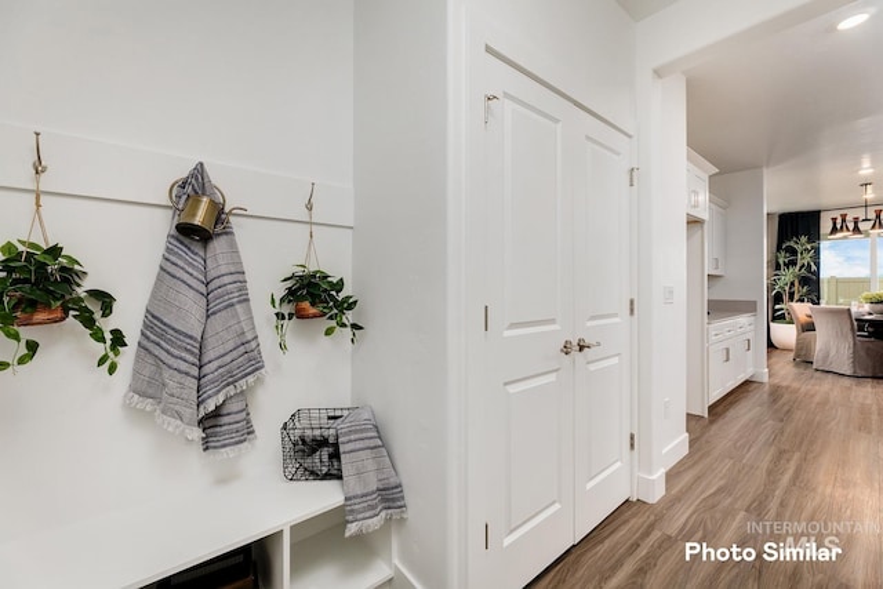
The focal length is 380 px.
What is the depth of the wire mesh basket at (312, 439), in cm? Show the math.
Endpoints: (316, 408), (316, 480)
Real size ≈ 26.7 cm
Size in pixels = 480 - 408 = 72 px
Depth = focal length · real size / size in pixels = 380 · 26.7 / 72 = 140.9 cm
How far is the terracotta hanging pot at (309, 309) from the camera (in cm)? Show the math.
Endpoints: (294, 313), (324, 313)
Real size ≈ 11.0 cm
Size in pixels = 324 - 294 = 30 px
Depth = focal length · real size / size in pixels = 380 · 11.0 / 30 = 139.3 cm
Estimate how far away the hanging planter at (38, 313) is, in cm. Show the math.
Endpoints: (16, 318), (67, 314)
Real size ≈ 12.6 cm
Size in pixels = √((67 - 16)² + (318 - 314)²) = 51 px
Depth = focal length · real size / size in pixels = 380 · 12.6 / 51 = 93.9 cm
